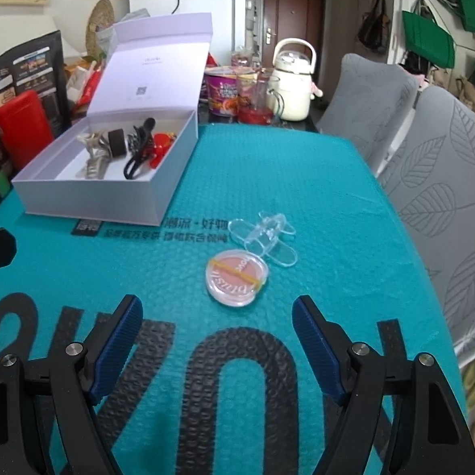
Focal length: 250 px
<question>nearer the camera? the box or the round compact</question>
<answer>round compact</answer>
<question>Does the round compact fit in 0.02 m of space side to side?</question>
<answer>no</answer>
